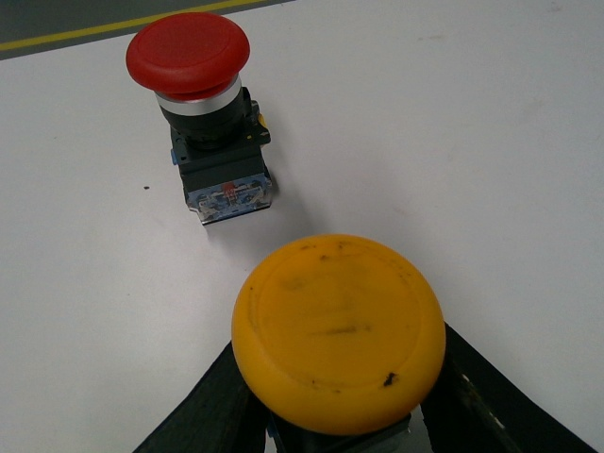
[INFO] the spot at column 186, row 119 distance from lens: 122 mm.
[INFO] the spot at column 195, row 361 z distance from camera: 136 mm.
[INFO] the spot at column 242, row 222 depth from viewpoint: 168 mm.
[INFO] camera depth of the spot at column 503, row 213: 170 mm.
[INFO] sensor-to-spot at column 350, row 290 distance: 70 mm.
